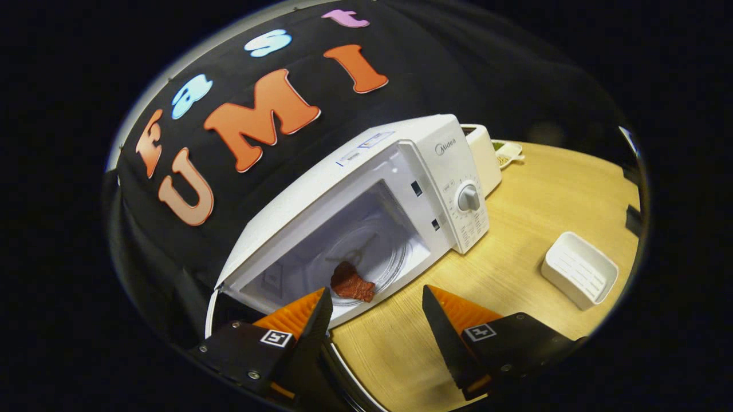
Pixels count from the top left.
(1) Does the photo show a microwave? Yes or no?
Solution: Yes.
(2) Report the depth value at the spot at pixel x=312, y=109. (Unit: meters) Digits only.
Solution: 0.509
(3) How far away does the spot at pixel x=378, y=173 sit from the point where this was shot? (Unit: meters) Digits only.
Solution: 0.201
